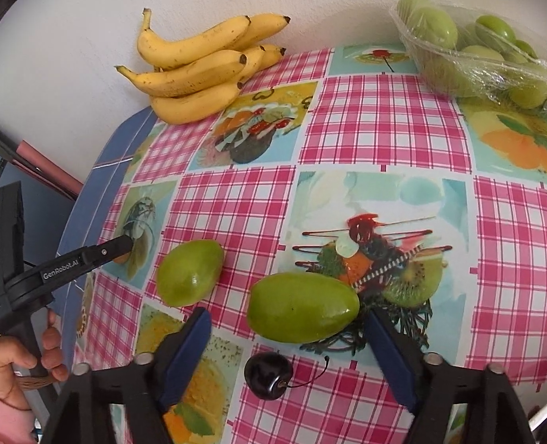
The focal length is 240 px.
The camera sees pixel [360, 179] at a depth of 5.8 inches.
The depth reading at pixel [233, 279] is 6.3 inches.
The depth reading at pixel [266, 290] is 4.4 inches.
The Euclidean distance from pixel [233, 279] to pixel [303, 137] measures 4.8 inches.
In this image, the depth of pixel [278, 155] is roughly 7.4 inches.
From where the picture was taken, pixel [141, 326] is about 7.1 inches away.
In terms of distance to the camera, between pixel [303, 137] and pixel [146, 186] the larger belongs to pixel [146, 186].
